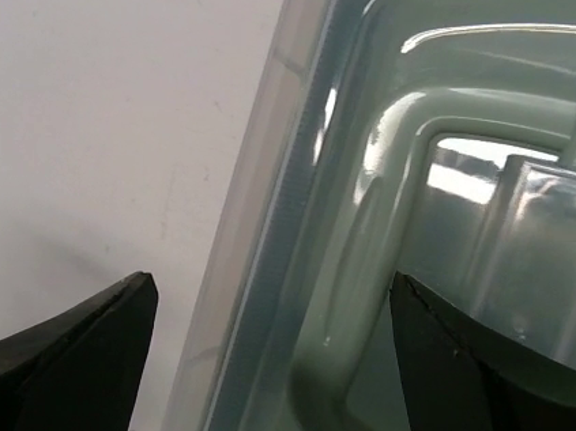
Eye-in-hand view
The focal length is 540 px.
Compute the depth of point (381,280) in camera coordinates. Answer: About 14.9 centimetres.
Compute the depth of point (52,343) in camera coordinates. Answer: About 9.3 centimetres.
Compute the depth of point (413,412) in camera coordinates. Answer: About 12.4 centimetres.
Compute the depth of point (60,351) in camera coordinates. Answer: About 9.1 centimetres.
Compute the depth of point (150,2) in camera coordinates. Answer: About 46.1 centimetres.
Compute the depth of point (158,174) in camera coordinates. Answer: About 44.9 centimetres.
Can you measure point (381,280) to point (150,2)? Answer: About 39.9 centimetres.
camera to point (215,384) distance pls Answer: About 17.1 centimetres.
